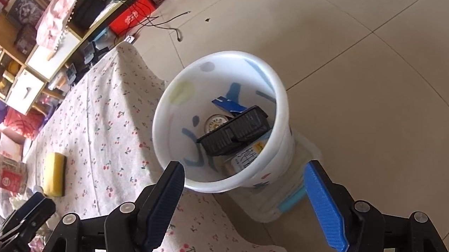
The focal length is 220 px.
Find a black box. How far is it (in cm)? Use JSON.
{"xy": [234, 133], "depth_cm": 33.1}
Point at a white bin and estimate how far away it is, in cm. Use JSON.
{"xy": [222, 121], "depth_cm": 36.1}
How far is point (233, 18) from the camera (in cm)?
80.8
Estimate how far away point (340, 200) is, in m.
0.08
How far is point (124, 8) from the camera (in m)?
1.00
